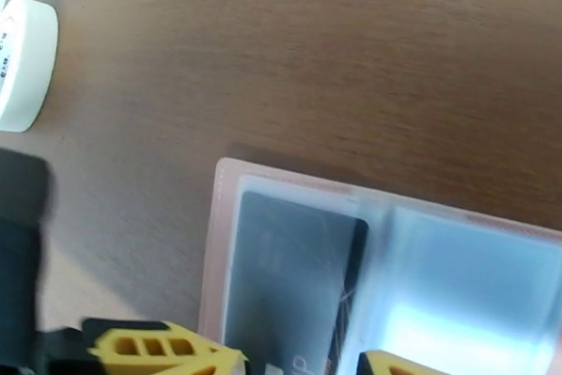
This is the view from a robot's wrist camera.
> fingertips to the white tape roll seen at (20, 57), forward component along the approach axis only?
17.4 cm.
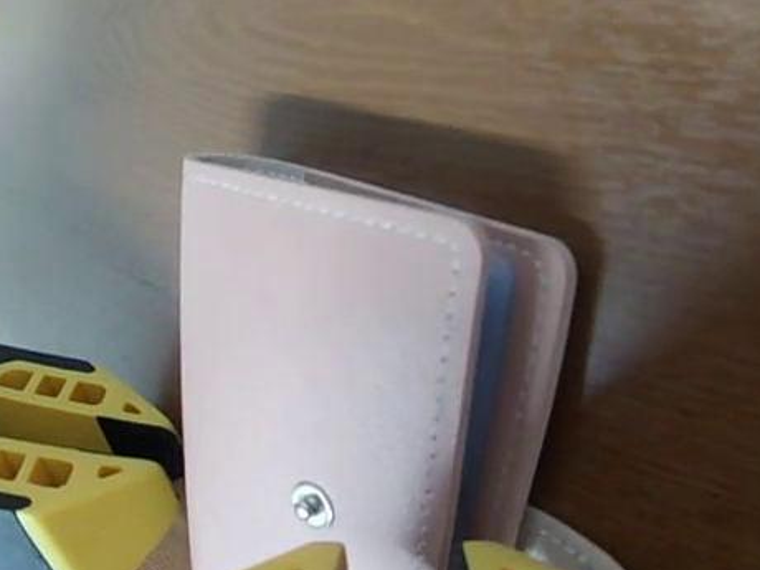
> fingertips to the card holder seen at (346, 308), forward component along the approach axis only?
2.2 cm.
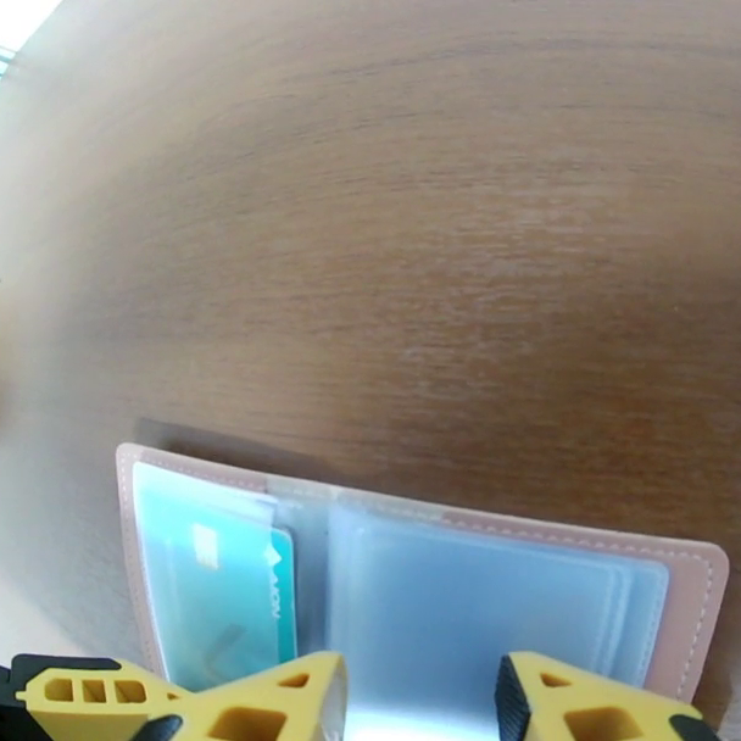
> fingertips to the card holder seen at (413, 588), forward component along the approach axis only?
1.6 cm.
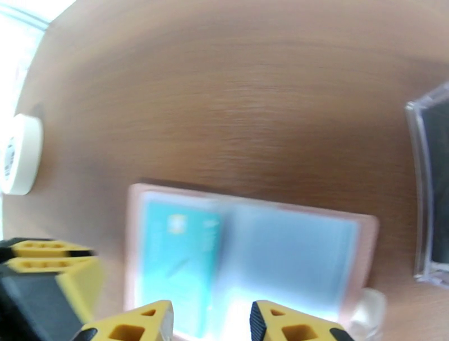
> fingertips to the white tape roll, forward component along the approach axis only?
17.5 cm.
